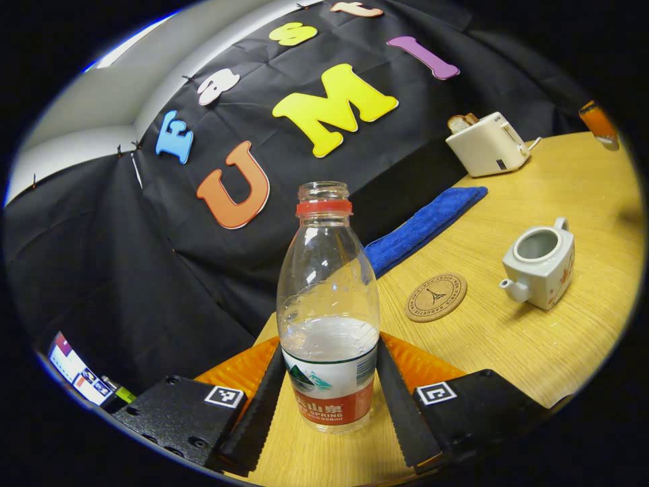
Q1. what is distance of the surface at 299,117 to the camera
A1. The surface at 299,117 sits about 57.8 cm away.

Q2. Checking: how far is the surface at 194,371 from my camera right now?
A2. 51.1 cm or so.

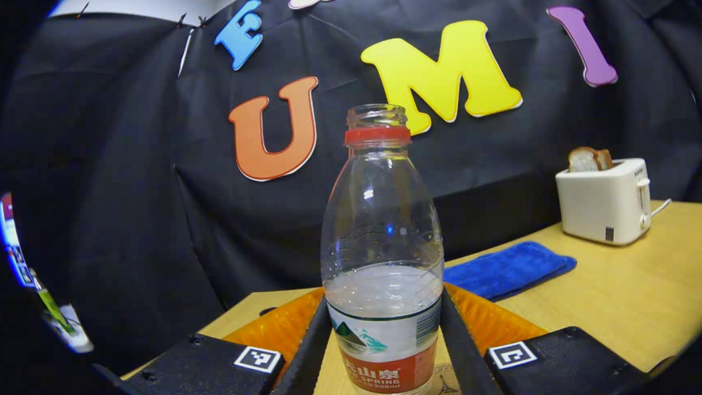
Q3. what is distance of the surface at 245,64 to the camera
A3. The surface at 245,64 sits about 70.2 cm away.

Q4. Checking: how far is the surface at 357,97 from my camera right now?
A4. 58.0 cm or so.

